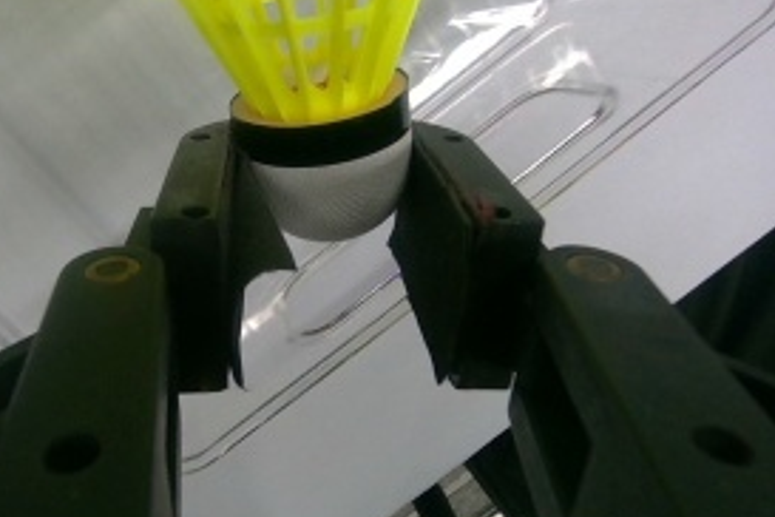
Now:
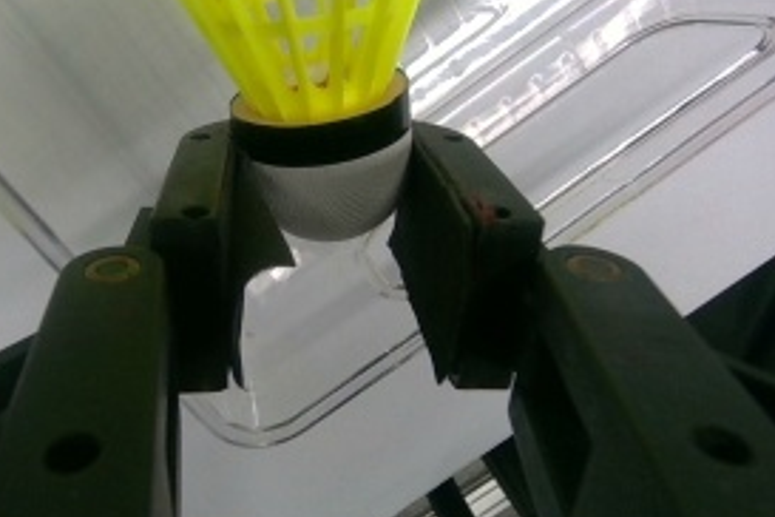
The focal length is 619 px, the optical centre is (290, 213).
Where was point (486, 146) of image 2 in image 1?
hidden
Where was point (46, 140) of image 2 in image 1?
[13, 209]
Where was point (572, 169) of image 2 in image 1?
hidden
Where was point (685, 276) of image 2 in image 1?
hidden
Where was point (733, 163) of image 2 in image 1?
[652, 198]
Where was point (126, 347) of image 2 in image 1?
on the gripper
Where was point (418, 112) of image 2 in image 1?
hidden
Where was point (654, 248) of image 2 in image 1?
hidden
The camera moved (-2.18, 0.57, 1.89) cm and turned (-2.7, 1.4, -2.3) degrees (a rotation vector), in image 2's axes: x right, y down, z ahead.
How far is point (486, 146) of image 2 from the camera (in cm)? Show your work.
Same point in image 1: hidden, so can't triangulate
Estimated depth ≈ 17.7 cm
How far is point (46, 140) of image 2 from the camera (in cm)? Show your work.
Same point in image 1: (13, 209)
Lens distortion: small
Without the rotation = (13, 209) rotated by (2.7, -1.4, 2.3) degrees = (-5, 168)
Shift in x = -5 - 46 = -51 px
Pixels from centre = -5 - 290 = -295 px
Depth = (focal length · move right - pixels from centre · move ahead) / shift = (619 · (-2.18) - (-295) · 1.89) / (-51) = (-1349.42 - (-557.55)) / (-51) = -791.87 / (-51) = 15.5 cm
